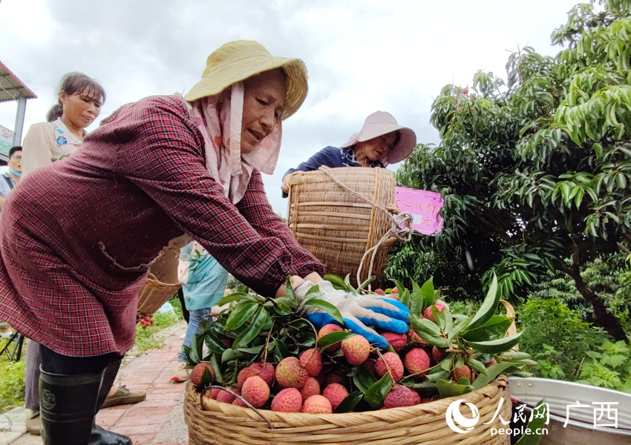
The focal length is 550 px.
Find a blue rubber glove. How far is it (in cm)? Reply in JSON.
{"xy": [358, 311], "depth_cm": 107.9}
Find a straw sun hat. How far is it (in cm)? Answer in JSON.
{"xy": [246, 67], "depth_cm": 127.7}
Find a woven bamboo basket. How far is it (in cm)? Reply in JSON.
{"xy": [342, 217], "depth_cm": 186.4}
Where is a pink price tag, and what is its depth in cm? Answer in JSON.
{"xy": [420, 208], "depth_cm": 209.1}
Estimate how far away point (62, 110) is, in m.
1.975
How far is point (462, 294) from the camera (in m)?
2.797
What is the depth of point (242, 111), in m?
1.312
